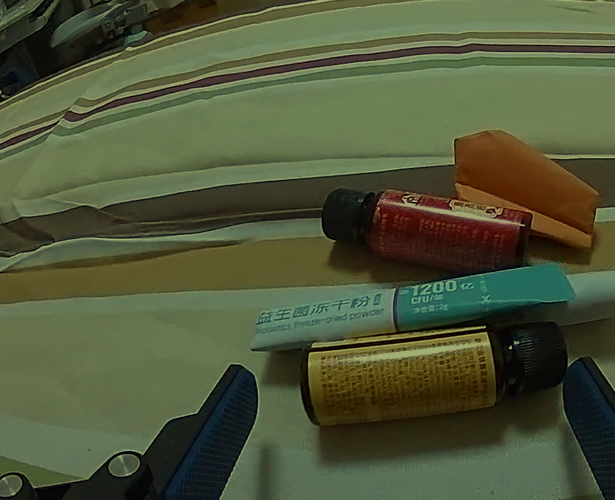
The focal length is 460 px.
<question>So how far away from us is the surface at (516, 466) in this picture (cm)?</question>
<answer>10.4 cm.</answer>
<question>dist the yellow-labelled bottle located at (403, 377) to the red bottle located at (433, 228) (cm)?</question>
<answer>Approximately 5.2 cm.</answer>
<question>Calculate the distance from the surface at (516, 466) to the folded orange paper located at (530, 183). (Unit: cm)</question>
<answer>Looks like 9.8 cm.</answer>
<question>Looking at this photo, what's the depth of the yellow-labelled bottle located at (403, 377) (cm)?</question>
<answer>Approximately 11.0 cm.</answer>
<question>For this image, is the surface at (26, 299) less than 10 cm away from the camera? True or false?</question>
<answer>False.</answer>
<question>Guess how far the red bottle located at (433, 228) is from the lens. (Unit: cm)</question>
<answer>About 14.0 cm from the camera.</answer>
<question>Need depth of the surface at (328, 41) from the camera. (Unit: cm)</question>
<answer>It's 29.6 cm away.</answer>
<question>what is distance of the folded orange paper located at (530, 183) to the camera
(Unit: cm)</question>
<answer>I'd say 14.9 cm.</answer>
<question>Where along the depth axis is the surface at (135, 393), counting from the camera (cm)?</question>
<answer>The camera is 15.0 cm from the surface at (135, 393).</answer>
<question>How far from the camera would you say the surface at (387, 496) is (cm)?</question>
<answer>Approximately 11.0 cm.</answer>
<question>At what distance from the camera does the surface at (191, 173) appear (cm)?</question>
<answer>Roughly 22.6 cm from the viewpoint.</answer>
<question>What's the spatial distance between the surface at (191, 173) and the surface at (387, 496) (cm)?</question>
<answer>I'd say 17.6 cm.</answer>
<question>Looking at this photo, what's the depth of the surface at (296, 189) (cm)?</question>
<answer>About 19.8 cm from the camera.</answer>
